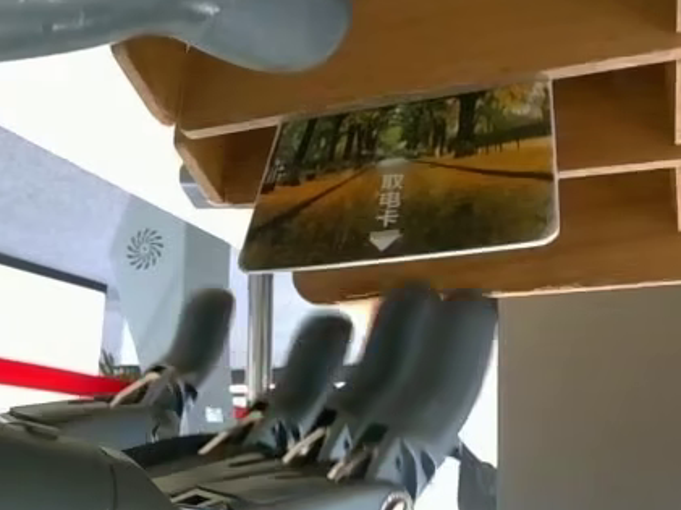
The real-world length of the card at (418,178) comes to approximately 53 mm.
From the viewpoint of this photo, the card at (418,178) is 122 mm away.
